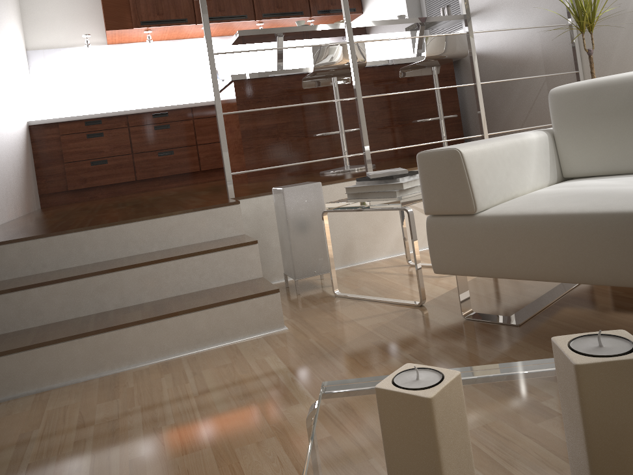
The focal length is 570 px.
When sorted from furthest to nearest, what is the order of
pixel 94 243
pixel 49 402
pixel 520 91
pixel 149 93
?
pixel 149 93 → pixel 520 91 → pixel 94 243 → pixel 49 402

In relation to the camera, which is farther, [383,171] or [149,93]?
[149,93]

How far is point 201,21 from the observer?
5470 mm

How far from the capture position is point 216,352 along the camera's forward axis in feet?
6.60

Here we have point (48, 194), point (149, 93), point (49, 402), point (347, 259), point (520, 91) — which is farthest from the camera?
point (149, 93)

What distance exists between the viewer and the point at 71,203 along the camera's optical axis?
5311 millimetres

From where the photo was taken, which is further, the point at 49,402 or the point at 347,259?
the point at 347,259

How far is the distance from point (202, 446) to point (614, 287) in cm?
150

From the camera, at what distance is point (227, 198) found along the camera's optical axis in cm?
285

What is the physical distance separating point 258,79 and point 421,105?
4.42ft

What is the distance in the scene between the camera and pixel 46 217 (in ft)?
11.8

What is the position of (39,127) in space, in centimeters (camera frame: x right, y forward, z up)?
(-255, 514, 101)

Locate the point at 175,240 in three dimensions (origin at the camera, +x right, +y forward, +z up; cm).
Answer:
(-60, 247, -1)

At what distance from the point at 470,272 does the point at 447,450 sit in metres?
1.20

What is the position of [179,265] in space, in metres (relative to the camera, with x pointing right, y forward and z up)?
(-0.53, 2.24, -0.10)

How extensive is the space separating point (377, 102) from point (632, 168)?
8.73 ft

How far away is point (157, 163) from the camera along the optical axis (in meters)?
5.49

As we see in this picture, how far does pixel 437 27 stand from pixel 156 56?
122 inches

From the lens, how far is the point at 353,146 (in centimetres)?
433

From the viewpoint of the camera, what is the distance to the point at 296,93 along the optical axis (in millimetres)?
4139

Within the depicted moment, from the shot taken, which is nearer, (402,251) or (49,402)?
(49,402)

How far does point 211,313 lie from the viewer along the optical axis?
6.72ft

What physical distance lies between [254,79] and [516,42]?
1.90m
